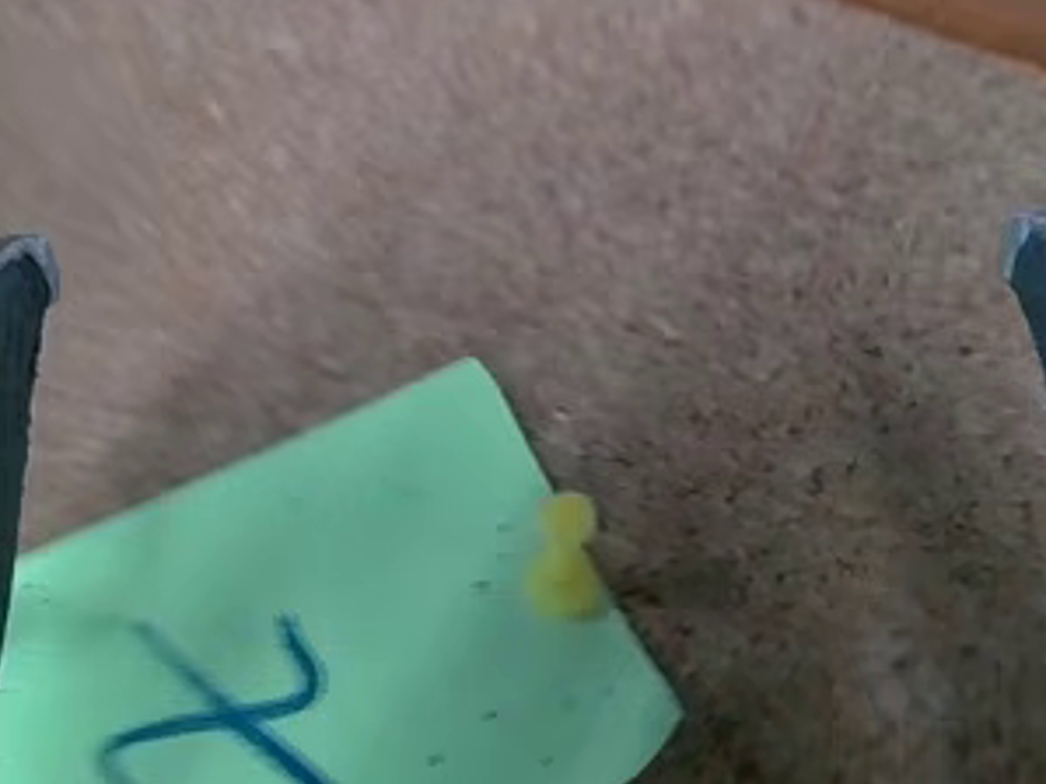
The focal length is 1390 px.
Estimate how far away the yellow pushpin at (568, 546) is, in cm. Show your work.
Physical size ≈ 1.4 cm
Opposite edges: (568, 491), (568, 617)
Size in pixels = 617 - 491 = 126 px
Distance from the camera = focal length · physical size / size in pixels = 1390 · 1.4 / 126 = 15.4 cm
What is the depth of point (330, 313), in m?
0.17
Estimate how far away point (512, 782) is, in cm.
12.9
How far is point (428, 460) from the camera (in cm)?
15.4
